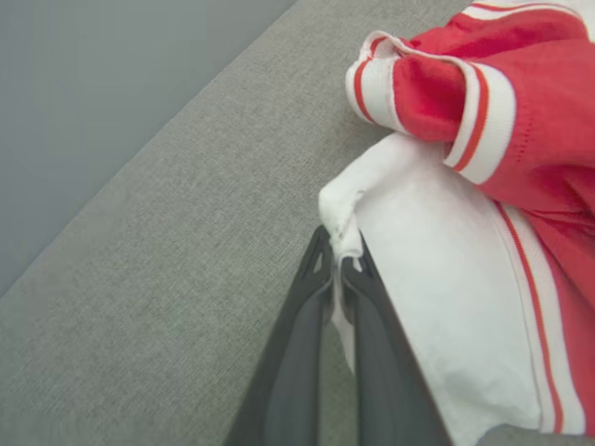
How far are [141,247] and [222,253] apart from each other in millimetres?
52

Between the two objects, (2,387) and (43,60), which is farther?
(43,60)

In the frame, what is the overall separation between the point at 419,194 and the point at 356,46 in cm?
13.3

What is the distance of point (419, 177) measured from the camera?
0.421 ft

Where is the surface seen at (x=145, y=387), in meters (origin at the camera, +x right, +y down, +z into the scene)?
(-0.074, 0.080, 0.153)

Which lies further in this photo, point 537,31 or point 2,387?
point 2,387

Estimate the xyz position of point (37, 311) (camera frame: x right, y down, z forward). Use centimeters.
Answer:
(-15.3, 5.2, 18.6)

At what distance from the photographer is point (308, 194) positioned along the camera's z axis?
0.168 meters

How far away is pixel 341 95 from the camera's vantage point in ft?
0.614

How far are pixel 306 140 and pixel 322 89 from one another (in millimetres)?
41

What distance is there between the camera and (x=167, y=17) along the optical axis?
0.349 m

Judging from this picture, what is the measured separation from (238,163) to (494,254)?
0.145 metres

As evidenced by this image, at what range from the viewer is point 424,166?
0.424 feet

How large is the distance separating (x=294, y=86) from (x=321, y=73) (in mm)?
20

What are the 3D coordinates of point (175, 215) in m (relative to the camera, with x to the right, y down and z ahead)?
(-0.072, -0.005, 0.185)

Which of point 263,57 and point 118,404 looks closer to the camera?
point 118,404

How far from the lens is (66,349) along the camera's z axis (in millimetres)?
170

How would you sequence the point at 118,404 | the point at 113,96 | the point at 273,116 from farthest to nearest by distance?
1. the point at 113,96
2. the point at 273,116
3. the point at 118,404

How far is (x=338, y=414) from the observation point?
0.130 meters

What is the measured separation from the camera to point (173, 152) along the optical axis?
8.16 inches

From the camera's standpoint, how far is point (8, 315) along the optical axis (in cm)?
19.3

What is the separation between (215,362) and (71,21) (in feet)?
1.164

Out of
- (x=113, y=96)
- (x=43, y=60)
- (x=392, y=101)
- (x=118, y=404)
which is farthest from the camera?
(x=113, y=96)
